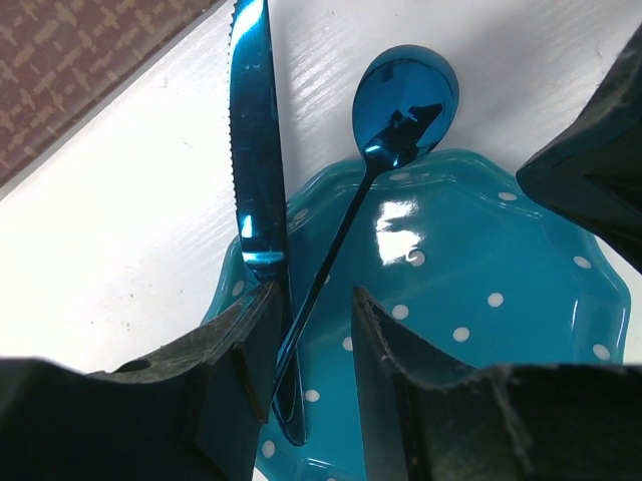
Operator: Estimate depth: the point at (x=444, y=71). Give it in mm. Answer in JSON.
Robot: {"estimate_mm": 149}
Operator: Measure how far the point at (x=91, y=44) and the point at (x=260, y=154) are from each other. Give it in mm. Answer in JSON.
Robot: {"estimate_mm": 82}
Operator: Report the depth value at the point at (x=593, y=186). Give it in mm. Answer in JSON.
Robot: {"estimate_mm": 83}
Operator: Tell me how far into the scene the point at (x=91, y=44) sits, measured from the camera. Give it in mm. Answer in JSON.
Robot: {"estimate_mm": 155}
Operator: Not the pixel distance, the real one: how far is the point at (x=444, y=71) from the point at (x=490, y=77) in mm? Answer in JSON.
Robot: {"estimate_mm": 26}
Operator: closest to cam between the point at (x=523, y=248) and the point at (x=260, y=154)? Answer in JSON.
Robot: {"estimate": "point at (x=260, y=154)"}
